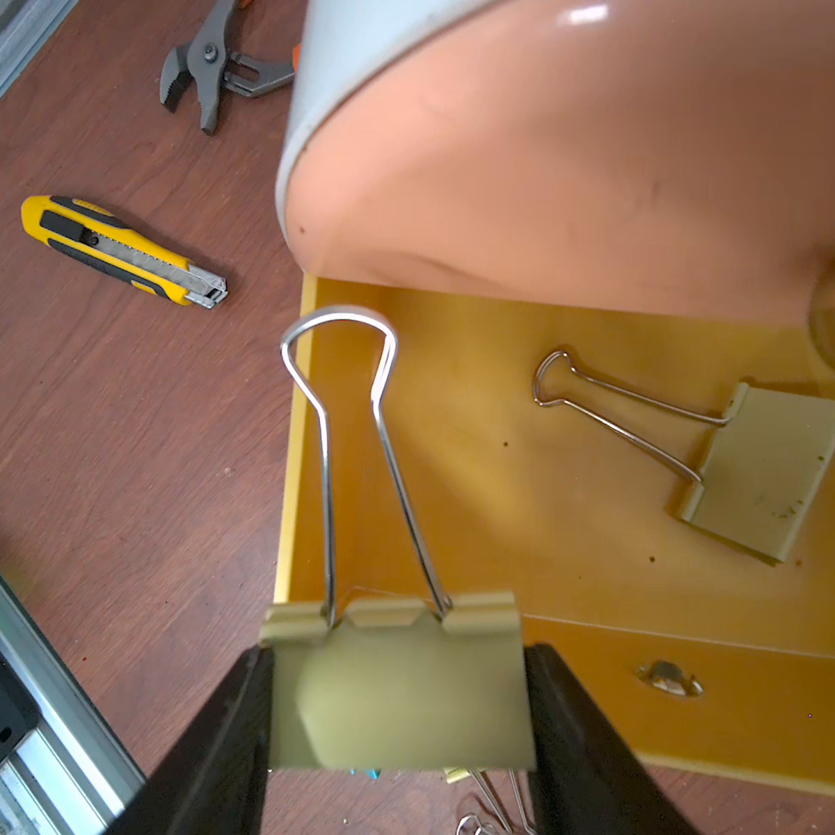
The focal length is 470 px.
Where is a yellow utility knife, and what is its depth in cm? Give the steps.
Location: (76, 227)
Opposite edges: (24, 201), (221, 300)
Size in the image = sqrt((221 - 24)**2 + (300 - 201)**2) = 220 px
Physical size ~ 14.9 cm
Distance from the camera = focal length * physical size / size in the image = 470 * 14.9 / 220 = 31.8 cm
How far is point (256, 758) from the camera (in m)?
0.077
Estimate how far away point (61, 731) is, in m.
0.310
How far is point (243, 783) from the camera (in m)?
0.071
